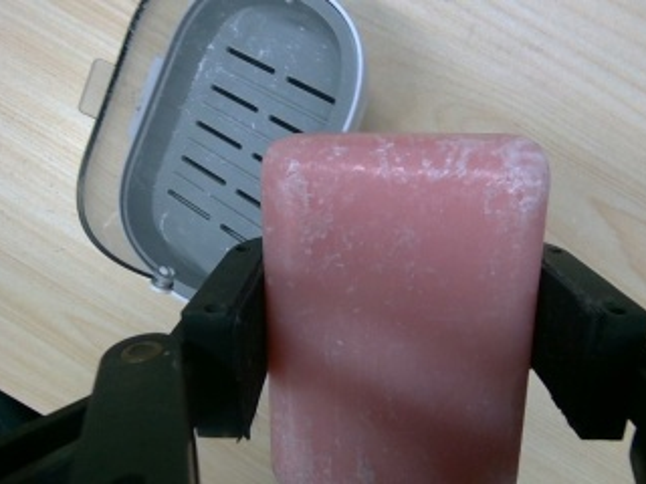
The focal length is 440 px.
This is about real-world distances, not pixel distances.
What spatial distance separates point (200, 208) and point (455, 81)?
126 mm

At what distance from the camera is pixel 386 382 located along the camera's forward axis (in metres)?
0.073

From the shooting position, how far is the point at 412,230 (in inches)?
2.64

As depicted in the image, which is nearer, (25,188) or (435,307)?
(435,307)

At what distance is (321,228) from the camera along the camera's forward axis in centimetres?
7.0

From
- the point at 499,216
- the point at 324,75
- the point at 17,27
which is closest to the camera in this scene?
the point at 499,216

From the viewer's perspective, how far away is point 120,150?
184mm

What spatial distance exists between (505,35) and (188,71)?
0.452 feet

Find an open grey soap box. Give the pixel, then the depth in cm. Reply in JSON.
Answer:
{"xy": [241, 122], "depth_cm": 18.2}

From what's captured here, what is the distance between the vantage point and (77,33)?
0.223 meters

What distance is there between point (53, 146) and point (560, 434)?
30.0cm

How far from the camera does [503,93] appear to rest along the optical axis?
0.192 m

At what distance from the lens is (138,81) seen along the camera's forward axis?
0.585 ft

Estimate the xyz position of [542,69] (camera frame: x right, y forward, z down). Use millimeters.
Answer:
(97, 187, -77)

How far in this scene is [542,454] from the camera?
219 mm

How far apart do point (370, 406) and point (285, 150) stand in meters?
0.045

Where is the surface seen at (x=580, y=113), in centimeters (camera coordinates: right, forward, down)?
(11.5, 18.7, -5.7)
